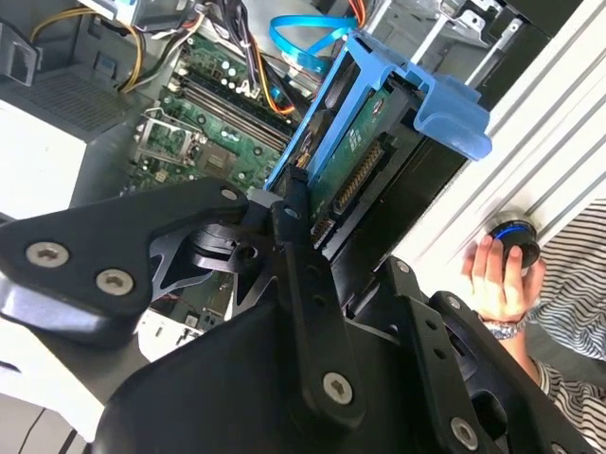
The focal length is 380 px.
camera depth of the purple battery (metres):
Not in frame
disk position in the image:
(346, 142)
